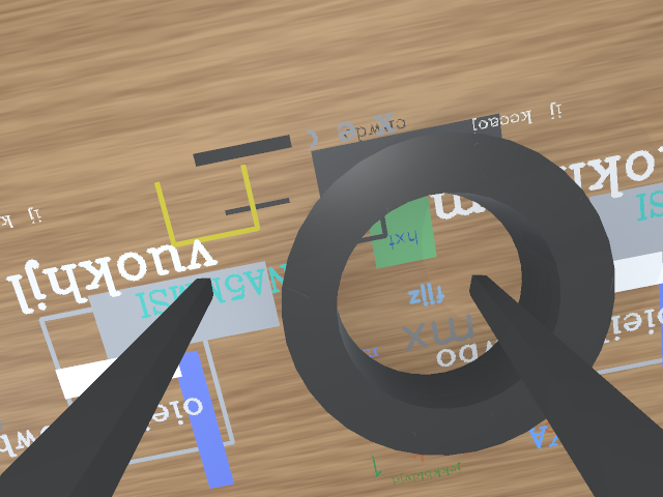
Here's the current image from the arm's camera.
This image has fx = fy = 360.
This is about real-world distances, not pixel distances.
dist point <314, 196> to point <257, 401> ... 89mm
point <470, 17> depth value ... 128mm
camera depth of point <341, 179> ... 113mm
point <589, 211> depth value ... 116mm
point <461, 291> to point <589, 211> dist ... 52mm
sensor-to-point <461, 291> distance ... 144mm
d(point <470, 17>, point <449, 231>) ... 78mm
